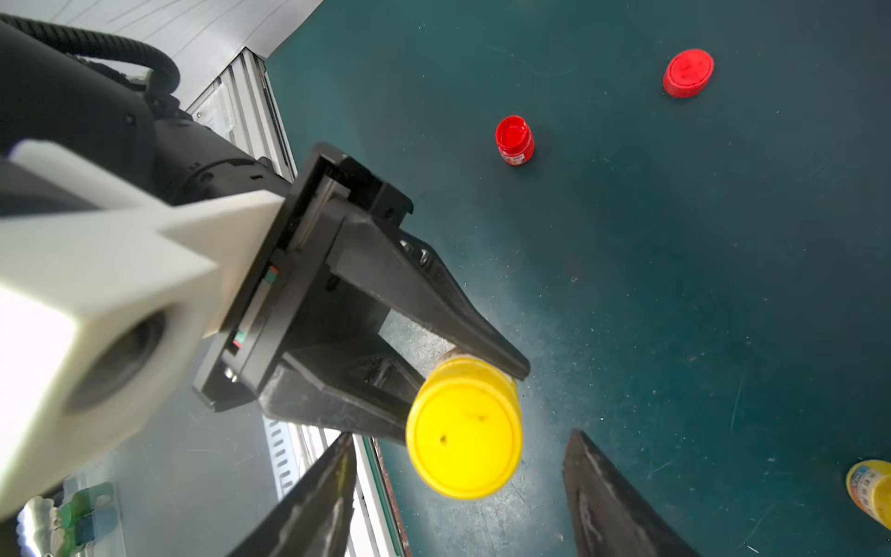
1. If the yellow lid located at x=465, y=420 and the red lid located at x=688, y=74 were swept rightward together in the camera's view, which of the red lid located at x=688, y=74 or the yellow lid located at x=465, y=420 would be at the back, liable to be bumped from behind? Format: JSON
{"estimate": "the yellow lid"}
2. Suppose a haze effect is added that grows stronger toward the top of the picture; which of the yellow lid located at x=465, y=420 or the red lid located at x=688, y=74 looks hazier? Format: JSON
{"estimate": "the red lid"}
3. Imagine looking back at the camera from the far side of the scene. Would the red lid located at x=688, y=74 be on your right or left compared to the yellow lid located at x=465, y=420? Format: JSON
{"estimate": "left"}
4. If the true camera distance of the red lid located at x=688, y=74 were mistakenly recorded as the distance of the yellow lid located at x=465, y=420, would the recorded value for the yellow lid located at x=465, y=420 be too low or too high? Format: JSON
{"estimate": "too high"}
